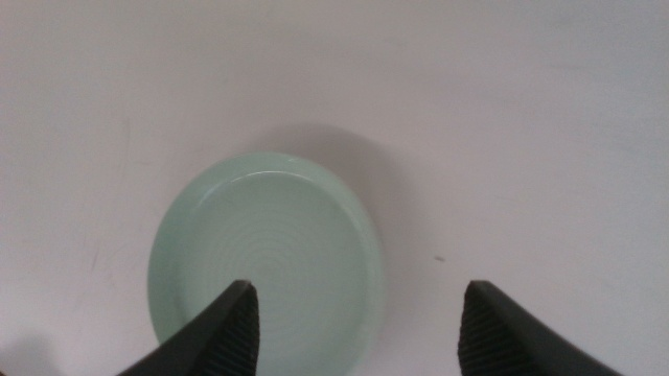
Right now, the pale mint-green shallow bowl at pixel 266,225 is 26.2 centimeters from the gripper tips.
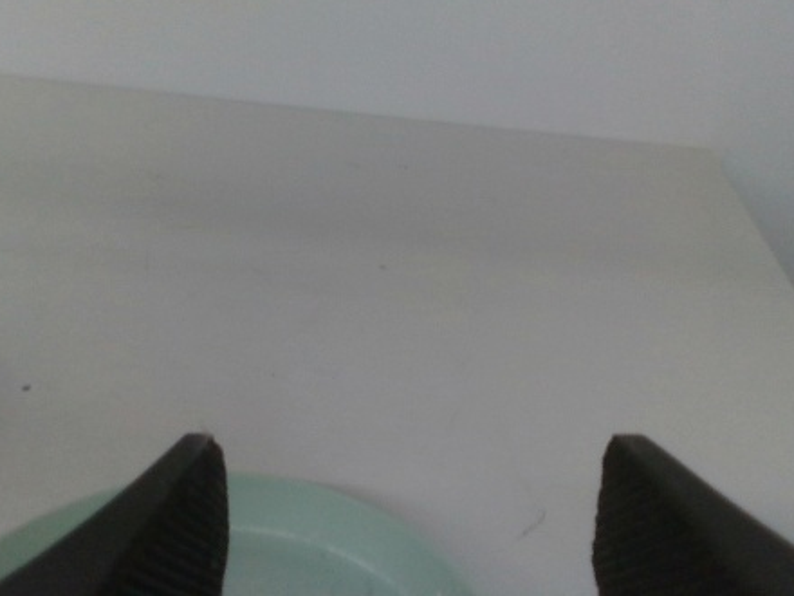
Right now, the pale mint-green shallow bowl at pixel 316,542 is 17.5 centimeters from the gripper tips.
